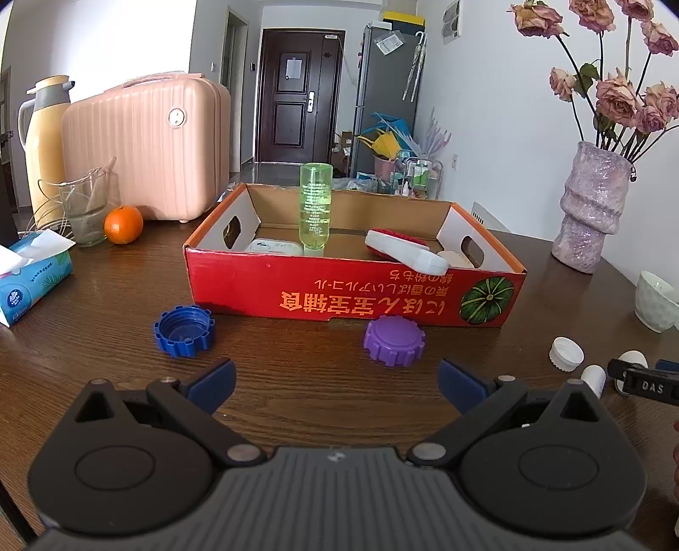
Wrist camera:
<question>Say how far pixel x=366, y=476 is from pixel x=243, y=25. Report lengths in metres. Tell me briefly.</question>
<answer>Pixel x=366, y=476 and pixel x=243, y=25 are 4.363 m apart.</answer>
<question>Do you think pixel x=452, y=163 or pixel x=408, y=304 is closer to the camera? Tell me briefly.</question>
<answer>Between pixel x=452, y=163 and pixel x=408, y=304, the one closer to the camera is pixel x=408, y=304.</answer>
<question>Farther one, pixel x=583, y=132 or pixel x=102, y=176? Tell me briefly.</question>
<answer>Of pixel x=583, y=132 and pixel x=102, y=176, the camera is farther from pixel x=583, y=132.</answer>
